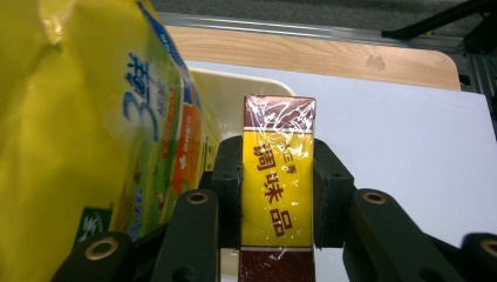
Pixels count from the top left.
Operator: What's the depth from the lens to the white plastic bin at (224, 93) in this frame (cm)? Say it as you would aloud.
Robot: Twenty-one centimetres.
